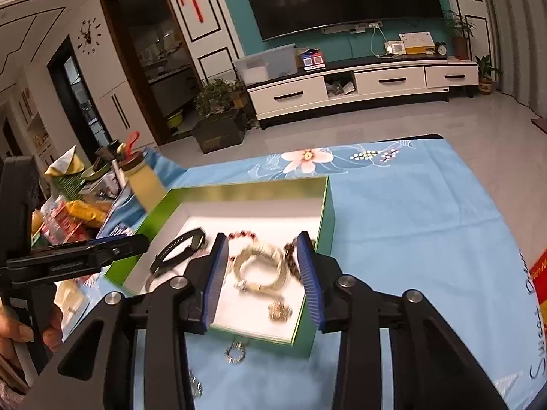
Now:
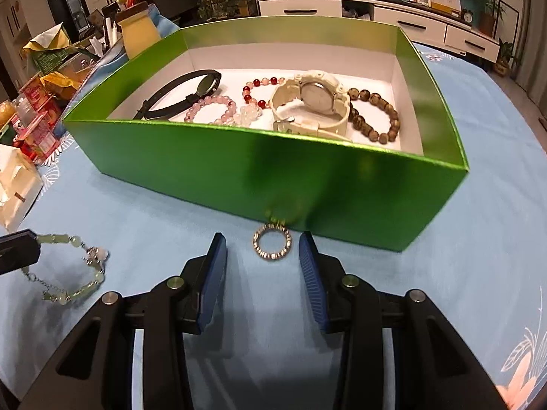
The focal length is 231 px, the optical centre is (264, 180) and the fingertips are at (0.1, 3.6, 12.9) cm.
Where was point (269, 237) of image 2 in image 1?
[233, 350]
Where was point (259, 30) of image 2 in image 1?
[231, 191]
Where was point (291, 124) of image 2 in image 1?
[244, 285]
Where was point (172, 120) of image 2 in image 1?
[176, 269]
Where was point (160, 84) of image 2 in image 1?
[165, 242]
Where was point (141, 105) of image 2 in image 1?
[154, 258]
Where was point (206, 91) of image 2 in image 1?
[197, 245]
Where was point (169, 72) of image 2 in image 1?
[171, 225]
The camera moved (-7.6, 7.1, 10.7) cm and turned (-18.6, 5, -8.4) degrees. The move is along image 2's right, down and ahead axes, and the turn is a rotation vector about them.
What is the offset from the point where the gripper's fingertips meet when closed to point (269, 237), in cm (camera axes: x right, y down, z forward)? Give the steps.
Match in image 1: (233, 350)
Lens distortion: too large to triangulate
Depth ≈ 13.3 cm
Right of the camera = (x − centre x) × depth ÷ focal length = (269 − 264) × 13.3 ÷ 231 = 0.3 cm
Down from the camera = (y − centre y) × depth ÷ focal length = (237 − 180) × 13.3 ÷ 231 = 3.3 cm
From the fingertips = (right, down, depth) − fingertips = (0.3, 3.3, 13.3) − (0.1, 3.6, 12.9) = (0.2, -0.3, 0.4) cm
Would the fingertips close on that exact spot? yes
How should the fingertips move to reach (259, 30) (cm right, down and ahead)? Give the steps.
Match in image 1: (231, 191)
Lens distortion: too large to triangulate
Depth ≈ 22.7 cm
Right of the camera ≈ -0.6 cm
Down from the camera ≈ -17.3 cm
From the fingertips = (right, down, depth) − fingertips = (-0.6, -17.3, 22.7) − (0.1, 3.6, 12.9) = (-0.7, -20.9, 9.8) cm
Would the fingertips close on that exact spot? no
